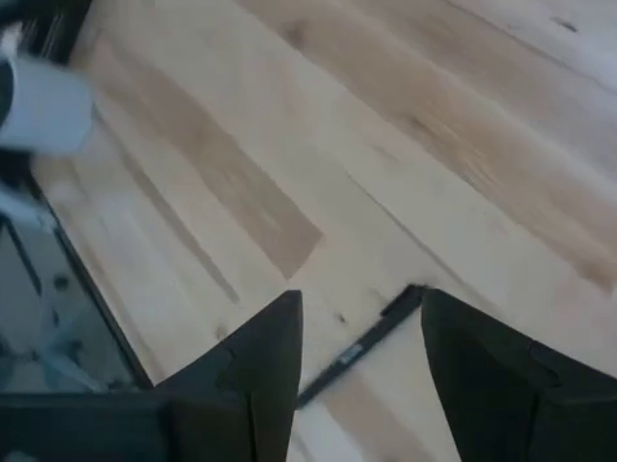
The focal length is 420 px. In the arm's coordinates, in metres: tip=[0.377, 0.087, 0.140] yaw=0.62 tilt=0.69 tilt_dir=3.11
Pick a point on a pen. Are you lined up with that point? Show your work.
Pen: pixel (362, 344)
Where the gripper would land if it went straight down: (491, 274)
Gap right in the picture ≈ -0.079 m
Gap up in the picture ≈ -0.049 m
Picture right, in the arm's axes = (cos(yaw), sin(yaw)) = (cos(0.62), sin(0.62)) = (0.814, 0.581)
Picture up, in the arm's axes = (-sin(yaw), cos(yaw)) = (-0.581, 0.814)
Move = gap right * picture right + gap up * picture up = -0.079 * (0.814, 0.581) + (-0.049) * (-0.581, 0.814) = (-0.036, -0.086) m
Target = tip + move = (0.377, 0.087) + (-0.036, -0.086) = (0.341, 0.001) m
Length of the move = sqrt((-0.036)^2 + (-0.086)^2) = 0.093 m
Lined up (within 0.02 m)? 0.093 >= 0.02, so no
